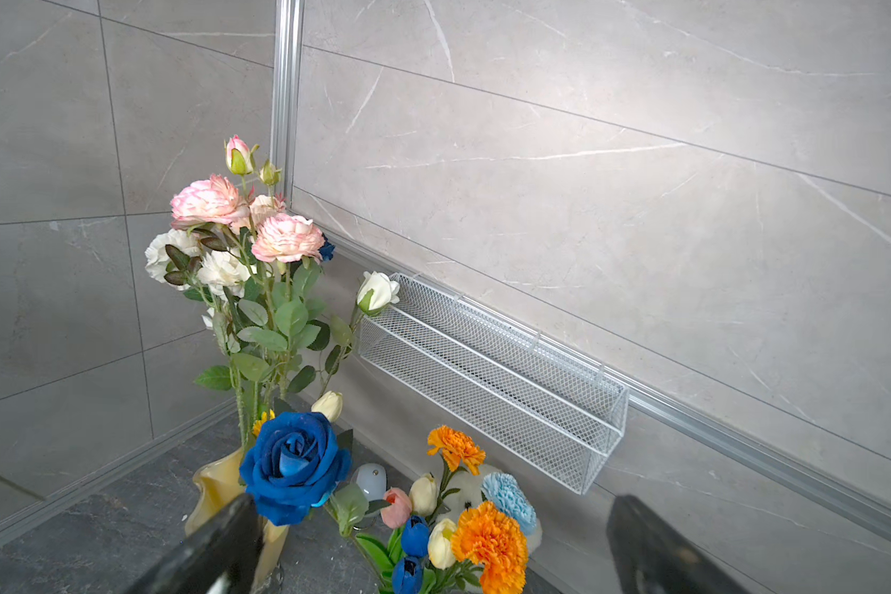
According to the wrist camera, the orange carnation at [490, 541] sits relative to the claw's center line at two hundred forty-four millimetres down.
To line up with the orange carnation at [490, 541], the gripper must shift right.
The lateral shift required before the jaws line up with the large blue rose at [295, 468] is ninety-nine millimetres left.
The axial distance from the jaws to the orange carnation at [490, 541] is one hundred forty-four millimetres.
